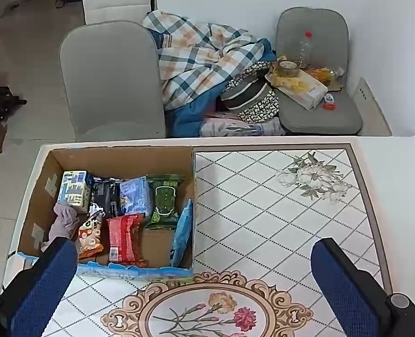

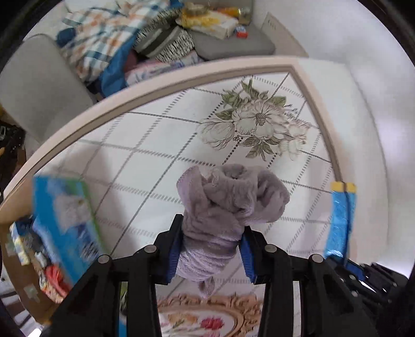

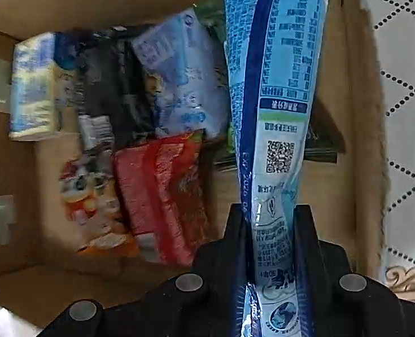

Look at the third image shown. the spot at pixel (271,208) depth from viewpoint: 102 mm
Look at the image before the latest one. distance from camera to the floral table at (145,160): 201 mm
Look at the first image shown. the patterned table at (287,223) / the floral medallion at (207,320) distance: 259 mm
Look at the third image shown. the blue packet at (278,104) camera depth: 95 mm
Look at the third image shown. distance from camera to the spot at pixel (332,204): 229 mm
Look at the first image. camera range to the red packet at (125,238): 510 mm
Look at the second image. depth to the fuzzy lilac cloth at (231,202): 93 mm
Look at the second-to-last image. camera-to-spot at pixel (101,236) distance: 184 mm
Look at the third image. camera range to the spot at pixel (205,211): 263 mm
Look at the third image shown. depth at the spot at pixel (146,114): 276 mm
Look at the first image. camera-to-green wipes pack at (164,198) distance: 551 mm
